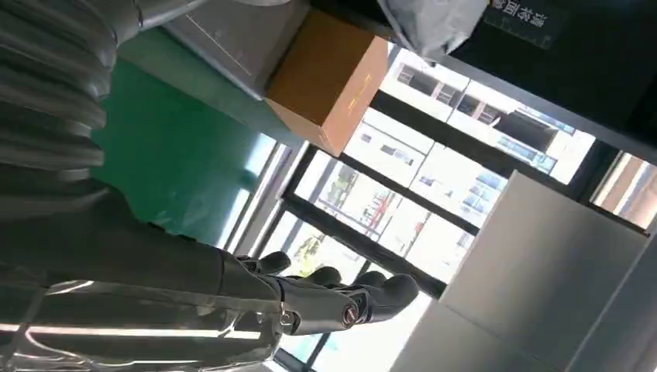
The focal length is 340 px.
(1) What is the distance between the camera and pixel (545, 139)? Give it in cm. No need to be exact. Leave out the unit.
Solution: 263
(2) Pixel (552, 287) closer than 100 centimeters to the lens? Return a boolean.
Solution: False
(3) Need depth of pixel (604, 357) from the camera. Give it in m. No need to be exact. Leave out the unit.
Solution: 2.25
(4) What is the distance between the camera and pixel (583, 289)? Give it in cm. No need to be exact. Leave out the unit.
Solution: 241
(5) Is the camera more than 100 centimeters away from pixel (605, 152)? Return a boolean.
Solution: True
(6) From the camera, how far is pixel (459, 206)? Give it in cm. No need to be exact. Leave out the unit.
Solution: 274
